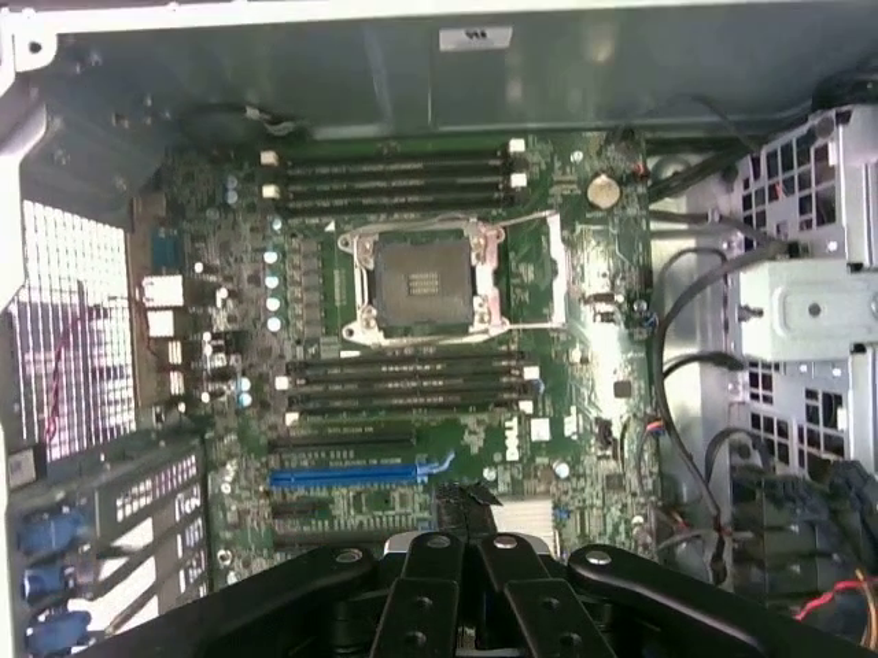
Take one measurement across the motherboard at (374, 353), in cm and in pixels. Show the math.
Actual span ≈ 29.3 cm
Endpoints: (170, 368), (649, 334)
Span in pixels = √((649 − 170)² + (368 − 334)²) = 480 px
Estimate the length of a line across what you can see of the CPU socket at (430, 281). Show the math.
Actual span ≈ 8.5 cm
Endpoints: (355, 285), (493, 279)
Span in pixels = √((493 − 355)² + (285 − 279)²) = 138 px
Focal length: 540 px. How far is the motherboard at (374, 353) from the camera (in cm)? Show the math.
Distance from the camera = focal length × actual span / span in pixels = 540 × 29.3 / 480 = 33.0 cm
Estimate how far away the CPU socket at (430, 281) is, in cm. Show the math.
Distance from the camera = focal length × actual span / span in pixels = 540 × 8.5 / 138 = 33.3 cm
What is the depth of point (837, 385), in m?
0.269
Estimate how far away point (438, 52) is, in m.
0.236
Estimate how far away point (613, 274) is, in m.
0.337
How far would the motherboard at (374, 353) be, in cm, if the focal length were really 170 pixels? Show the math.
Distance from the camera = focal length × actual span / span in pixels = 170 × 29.3 / 480 = 10.4 cm
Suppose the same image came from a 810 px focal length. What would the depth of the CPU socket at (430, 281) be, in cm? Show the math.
Distance from the camera = focal length × actual span / span in pixels = 810 × 8.5 / 138 = 49.9 cm
